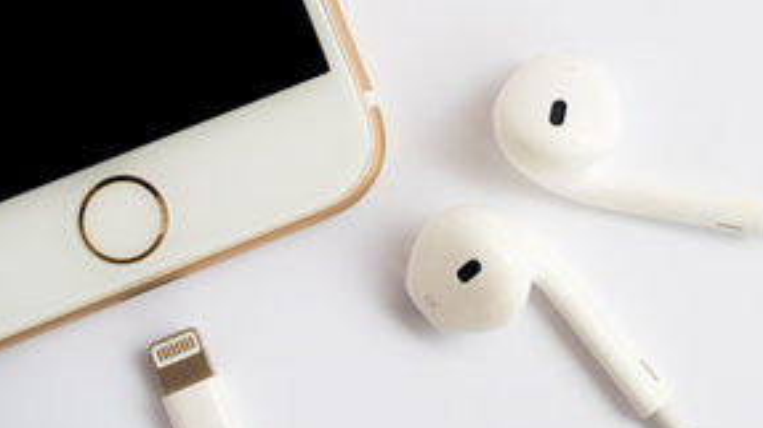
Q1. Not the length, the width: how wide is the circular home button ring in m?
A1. I'd say 0.011 metres.

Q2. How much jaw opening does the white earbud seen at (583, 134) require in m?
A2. I'd estimate 0.015 metres.

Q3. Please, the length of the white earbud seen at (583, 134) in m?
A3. I'd say 0.036 metres.

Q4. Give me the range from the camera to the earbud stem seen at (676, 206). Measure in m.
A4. It's 0.184 metres away.

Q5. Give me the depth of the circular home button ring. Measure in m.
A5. Roughly 0.178 metres.

